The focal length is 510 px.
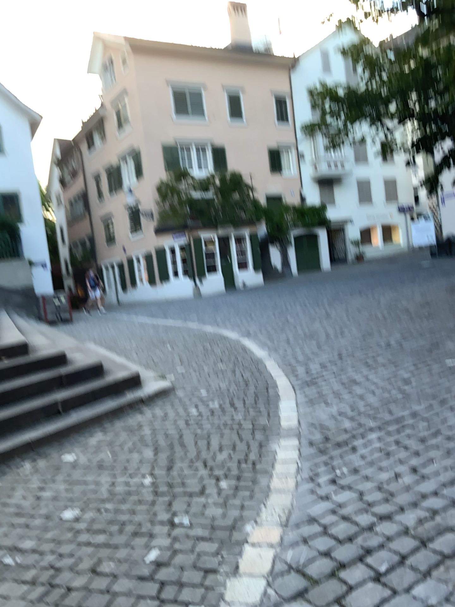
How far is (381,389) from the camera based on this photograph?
4473 millimetres

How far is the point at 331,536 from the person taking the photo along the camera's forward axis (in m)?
2.29

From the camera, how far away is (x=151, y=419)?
425 centimetres

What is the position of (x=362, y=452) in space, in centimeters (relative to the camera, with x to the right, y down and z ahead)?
(84, 97, 314)

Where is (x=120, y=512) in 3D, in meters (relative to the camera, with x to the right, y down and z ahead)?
(-0.56, 1.15, 2.71)

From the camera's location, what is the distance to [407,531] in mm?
2238

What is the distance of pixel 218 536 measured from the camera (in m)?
2.38

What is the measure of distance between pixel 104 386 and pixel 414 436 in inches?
115

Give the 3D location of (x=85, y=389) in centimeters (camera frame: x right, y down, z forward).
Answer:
(-135, 88, 484)

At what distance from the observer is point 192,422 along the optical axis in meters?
4.09

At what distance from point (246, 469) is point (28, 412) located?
2084mm

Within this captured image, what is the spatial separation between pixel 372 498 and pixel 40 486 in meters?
1.99

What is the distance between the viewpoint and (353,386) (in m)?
4.64

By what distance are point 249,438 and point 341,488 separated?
3.32 ft

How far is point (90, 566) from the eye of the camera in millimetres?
2242

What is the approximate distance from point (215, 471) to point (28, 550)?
1119 mm

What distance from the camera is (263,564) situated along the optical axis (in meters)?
2.14
